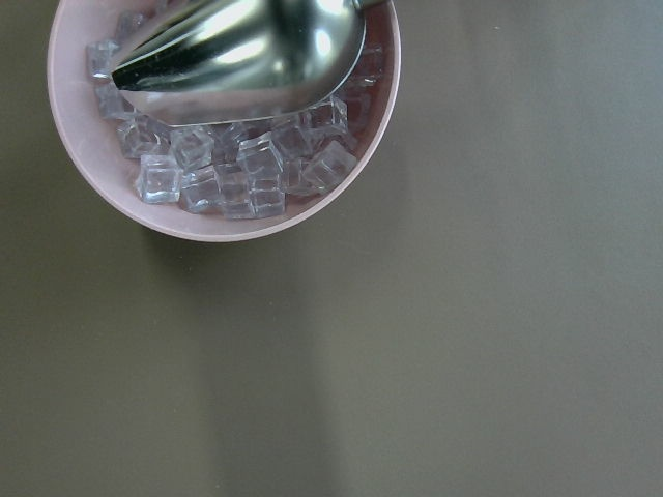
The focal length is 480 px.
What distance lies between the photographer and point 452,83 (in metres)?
0.356

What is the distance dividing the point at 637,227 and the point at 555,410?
146 millimetres

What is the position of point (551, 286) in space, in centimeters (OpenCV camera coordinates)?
(16.0, 2.9, 35.0)

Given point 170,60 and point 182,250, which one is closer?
point 170,60

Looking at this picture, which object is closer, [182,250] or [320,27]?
[320,27]

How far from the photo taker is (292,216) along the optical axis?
0.288 meters

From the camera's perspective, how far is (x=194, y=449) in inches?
14.42

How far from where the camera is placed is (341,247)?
1.182 ft

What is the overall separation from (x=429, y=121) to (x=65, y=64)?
24.4 cm

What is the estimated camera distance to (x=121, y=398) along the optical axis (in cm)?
37.0

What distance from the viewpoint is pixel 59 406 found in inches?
14.71

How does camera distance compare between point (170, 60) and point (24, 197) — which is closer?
point (170, 60)

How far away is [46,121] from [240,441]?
292 mm

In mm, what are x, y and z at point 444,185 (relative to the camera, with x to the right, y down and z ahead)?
(83, -45, 356)

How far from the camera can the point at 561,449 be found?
348 mm

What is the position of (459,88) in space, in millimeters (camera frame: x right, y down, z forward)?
(94, -118, 356)

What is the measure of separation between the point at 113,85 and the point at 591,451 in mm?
415

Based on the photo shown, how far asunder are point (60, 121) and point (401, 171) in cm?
22.5

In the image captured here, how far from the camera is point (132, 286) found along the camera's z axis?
1.217 feet

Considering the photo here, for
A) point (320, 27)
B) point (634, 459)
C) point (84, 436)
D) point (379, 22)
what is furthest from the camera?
point (84, 436)

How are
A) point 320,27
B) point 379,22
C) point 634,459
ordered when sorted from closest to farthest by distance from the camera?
point 320,27 → point 379,22 → point 634,459

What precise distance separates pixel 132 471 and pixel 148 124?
0.860 feet

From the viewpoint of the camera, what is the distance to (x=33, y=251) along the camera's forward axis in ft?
1.234
